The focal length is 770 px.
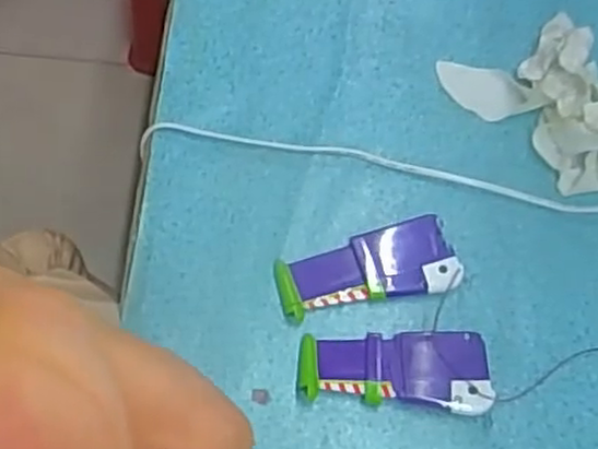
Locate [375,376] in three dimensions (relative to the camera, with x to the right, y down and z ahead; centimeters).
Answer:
(4.8, 9.7, 49.5)

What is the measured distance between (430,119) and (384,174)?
5.5 centimetres

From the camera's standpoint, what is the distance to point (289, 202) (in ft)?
1.783

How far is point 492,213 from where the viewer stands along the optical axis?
0.541 metres

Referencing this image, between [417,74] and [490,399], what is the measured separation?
241mm

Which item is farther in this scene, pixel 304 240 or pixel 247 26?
pixel 247 26

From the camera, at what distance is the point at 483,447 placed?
1.608 feet

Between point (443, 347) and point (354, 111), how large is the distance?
181 mm

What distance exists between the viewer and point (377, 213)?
53.9cm

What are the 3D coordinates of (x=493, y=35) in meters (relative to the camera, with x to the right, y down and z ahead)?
(0.145, -0.141, 0.581)

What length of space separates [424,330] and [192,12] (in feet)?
0.975

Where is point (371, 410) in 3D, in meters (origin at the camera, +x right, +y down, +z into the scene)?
(0.046, 0.119, 0.498)

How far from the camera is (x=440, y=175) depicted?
550mm

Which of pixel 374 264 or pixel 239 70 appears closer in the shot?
pixel 374 264

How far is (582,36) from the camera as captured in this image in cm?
55.5

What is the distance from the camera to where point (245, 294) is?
524 millimetres

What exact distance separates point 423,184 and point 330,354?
13.9 centimetres

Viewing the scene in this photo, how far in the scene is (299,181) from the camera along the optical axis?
1.796ft

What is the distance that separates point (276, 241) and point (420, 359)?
12.5 cm

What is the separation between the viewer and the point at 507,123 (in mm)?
560
